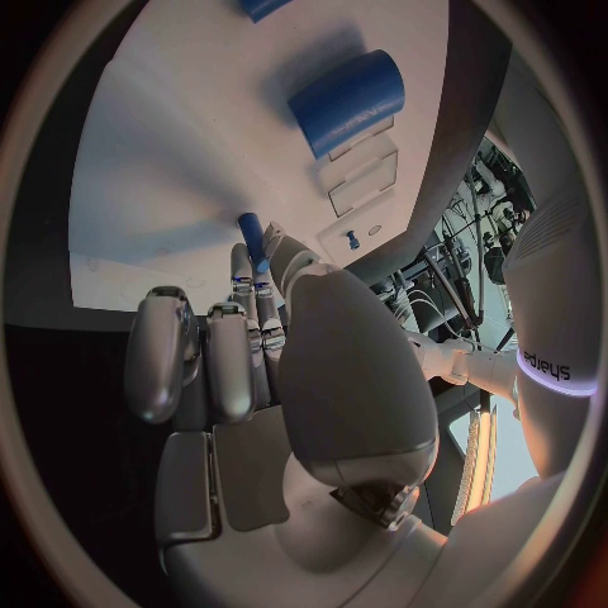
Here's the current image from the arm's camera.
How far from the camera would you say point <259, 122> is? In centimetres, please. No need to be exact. 8 cm.
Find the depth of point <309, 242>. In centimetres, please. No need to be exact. 22 cm.
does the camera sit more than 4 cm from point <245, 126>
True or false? True.
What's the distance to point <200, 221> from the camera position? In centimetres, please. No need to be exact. 12 cm.
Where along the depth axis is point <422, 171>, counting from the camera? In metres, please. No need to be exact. 0.16 m.
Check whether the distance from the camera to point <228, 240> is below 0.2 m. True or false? True.
